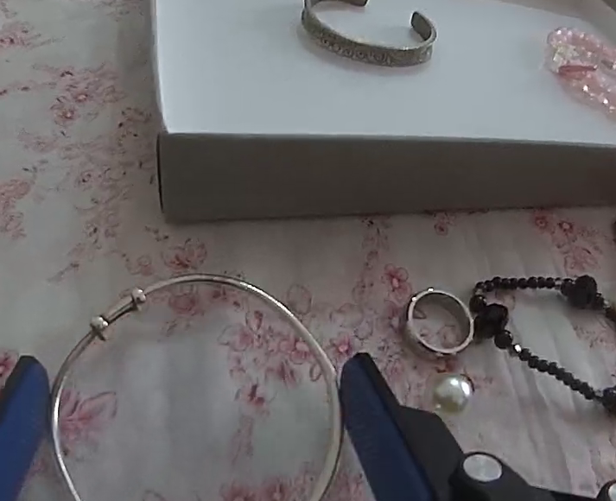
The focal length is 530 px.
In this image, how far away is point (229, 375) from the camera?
129 millimetres

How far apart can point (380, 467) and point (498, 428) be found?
0.182ft

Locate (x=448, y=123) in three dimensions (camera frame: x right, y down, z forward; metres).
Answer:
(0.060, -0.051, 0.210)

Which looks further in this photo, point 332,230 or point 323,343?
point 332,230

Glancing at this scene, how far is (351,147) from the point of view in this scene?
5.60 inches

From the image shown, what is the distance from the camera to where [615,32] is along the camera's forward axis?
318mm

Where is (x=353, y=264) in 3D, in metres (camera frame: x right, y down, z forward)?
(0.014, 0.004, 0.158)

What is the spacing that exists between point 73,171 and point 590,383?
18.1 centimetres

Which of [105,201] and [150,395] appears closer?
[150,395]

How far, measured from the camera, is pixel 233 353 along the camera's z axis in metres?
0.134

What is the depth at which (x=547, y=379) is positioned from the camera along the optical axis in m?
0.145

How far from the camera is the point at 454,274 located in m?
0.163

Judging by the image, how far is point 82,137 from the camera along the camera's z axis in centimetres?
17.2

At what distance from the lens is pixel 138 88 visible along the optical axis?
0.638 ft

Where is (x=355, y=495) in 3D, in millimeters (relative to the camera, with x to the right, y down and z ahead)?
(13, 57, 117)

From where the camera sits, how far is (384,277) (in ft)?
0.516

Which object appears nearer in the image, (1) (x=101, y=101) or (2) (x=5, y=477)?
(2) (x=5, y=477)

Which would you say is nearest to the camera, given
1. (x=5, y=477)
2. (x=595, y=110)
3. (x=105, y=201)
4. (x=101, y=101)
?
(x=5, y=477)

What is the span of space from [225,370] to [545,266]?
0.376 ft

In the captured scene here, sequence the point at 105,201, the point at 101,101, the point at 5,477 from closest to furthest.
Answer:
the point at 5,477 → the point at 105,201 → the point at 101,101

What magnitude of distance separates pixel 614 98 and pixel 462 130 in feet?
0.385

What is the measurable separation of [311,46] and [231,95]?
0.184ft

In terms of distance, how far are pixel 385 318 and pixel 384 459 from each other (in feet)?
0.193
